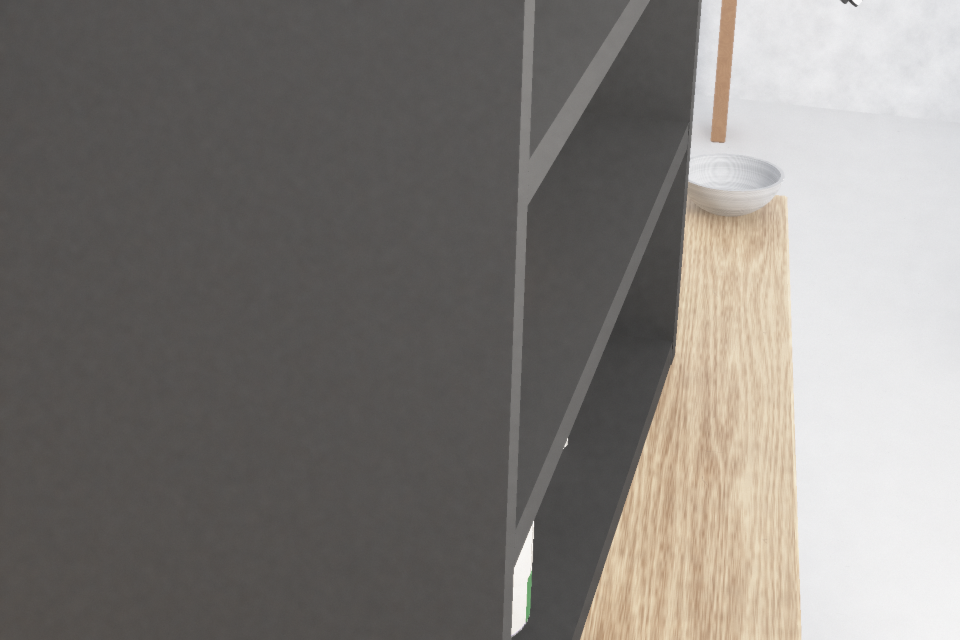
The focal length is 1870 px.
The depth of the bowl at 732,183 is 1.485 meters.
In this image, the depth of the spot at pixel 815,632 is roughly 2.251 meters.
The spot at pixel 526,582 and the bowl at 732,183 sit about 0.667 meters from each other.
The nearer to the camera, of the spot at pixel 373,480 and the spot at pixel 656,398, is the spot at pixel 373,480.
